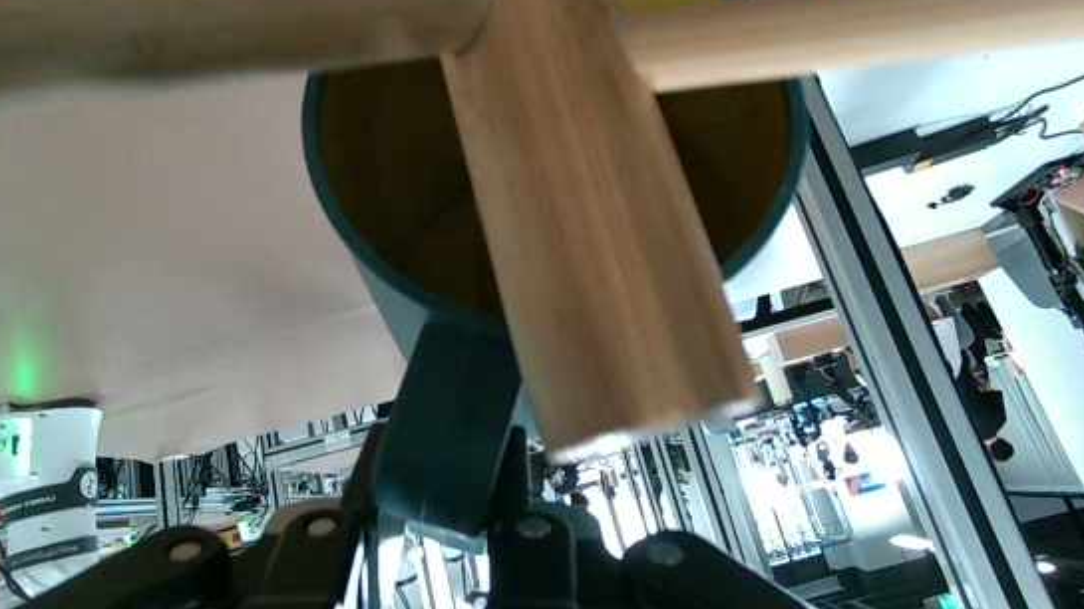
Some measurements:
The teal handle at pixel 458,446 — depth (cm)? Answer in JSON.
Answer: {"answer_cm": 12.1}
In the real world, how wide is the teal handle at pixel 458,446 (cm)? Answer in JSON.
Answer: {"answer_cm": 1.9}
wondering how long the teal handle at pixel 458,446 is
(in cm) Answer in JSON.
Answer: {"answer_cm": 3.1}
